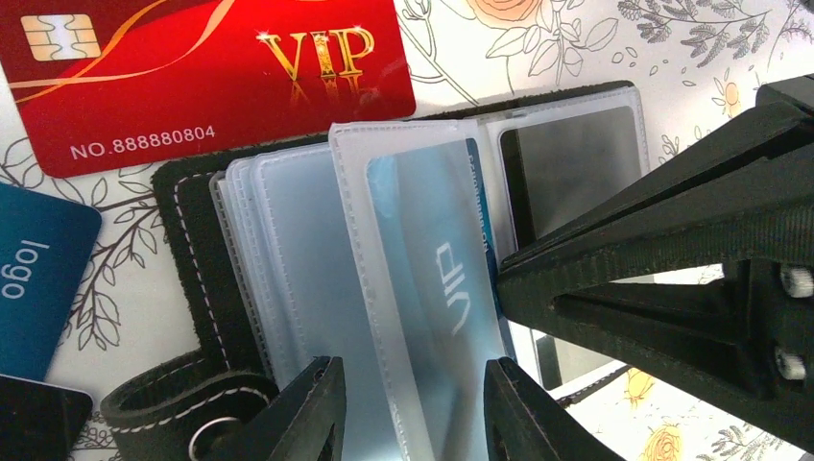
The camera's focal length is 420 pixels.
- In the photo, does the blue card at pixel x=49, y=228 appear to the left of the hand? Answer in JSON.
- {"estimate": true}
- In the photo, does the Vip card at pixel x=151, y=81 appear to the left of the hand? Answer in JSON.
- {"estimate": true}
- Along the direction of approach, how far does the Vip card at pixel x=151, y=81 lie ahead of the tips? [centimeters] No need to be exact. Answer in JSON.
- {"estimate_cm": 2}
